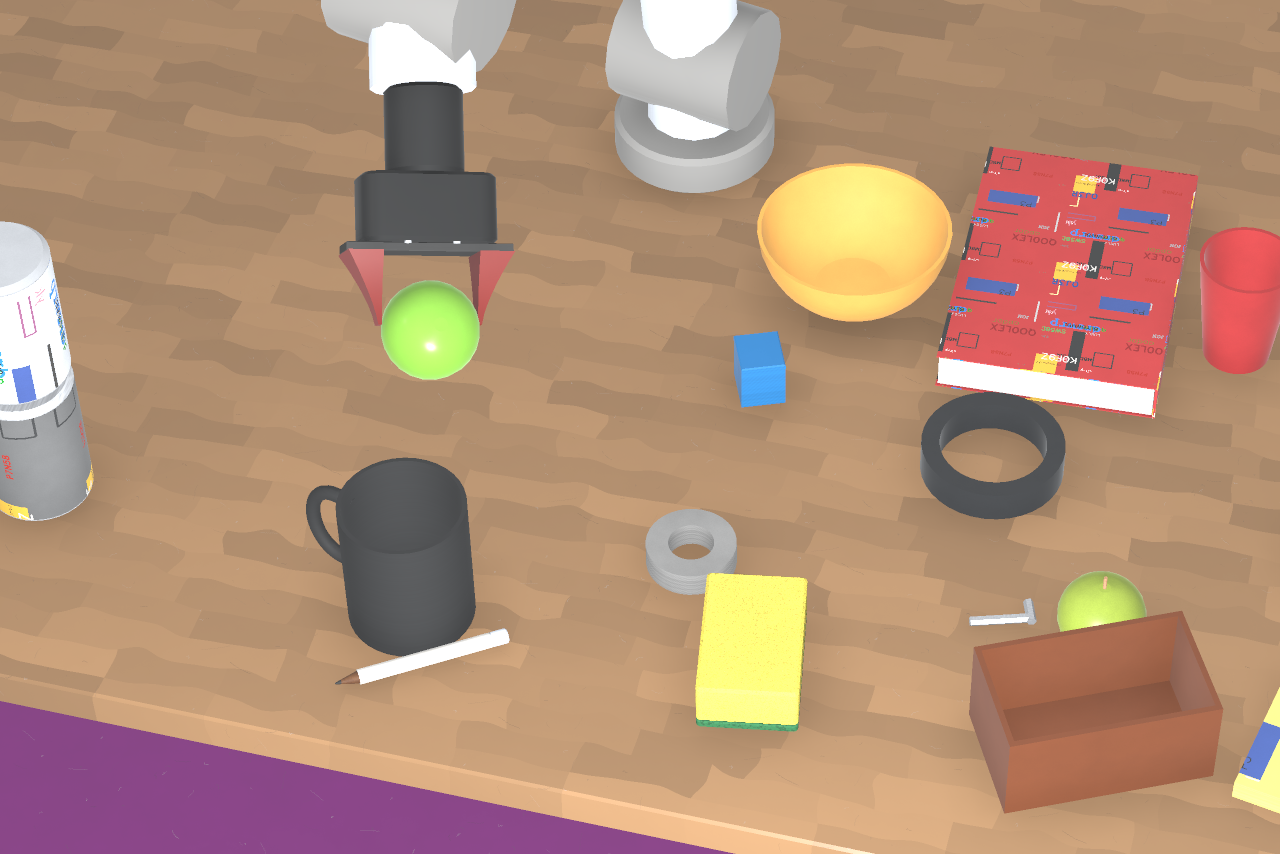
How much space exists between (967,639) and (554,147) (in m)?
0.588

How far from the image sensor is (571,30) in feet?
9.303

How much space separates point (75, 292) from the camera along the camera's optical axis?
263.3cm

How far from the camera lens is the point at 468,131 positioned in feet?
9.028

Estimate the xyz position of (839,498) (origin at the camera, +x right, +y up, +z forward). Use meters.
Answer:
(0.141, -0.051, 2.469)

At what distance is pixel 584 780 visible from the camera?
2.298m

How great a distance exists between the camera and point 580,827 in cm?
321.9

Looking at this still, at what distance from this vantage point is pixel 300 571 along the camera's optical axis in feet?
7.978

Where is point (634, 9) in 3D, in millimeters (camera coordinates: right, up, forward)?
(-4, 315, 2641)

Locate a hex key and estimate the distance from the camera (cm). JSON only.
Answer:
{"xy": [1007, 618], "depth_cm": 238.0}

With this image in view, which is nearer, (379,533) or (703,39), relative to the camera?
(379,533)

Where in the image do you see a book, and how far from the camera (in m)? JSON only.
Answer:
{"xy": [1068, 282], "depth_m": 2.574}

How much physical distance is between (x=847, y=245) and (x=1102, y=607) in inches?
17.14

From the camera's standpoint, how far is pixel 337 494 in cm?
235.8

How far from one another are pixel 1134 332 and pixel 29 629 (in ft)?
2.679

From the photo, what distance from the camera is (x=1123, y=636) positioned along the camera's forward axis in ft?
7.541

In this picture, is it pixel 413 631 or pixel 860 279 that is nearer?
pixel 413 631

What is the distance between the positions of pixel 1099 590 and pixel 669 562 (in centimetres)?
29.6

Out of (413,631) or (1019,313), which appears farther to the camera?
(1019,313)
